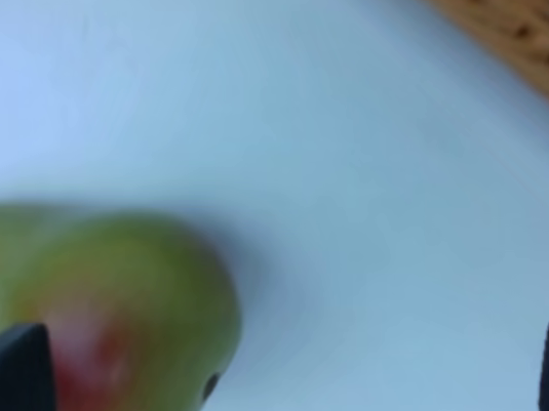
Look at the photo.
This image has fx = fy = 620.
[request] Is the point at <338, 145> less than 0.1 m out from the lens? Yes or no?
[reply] No.
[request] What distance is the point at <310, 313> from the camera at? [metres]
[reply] 0.224
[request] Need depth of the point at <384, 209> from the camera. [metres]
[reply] 0.223
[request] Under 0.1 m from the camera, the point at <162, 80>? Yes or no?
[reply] No.
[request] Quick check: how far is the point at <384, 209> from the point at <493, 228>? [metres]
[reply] 0.040
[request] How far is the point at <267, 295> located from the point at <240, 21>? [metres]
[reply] 0.098
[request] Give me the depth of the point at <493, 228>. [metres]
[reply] 0.226
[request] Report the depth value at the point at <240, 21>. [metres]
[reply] 0.218
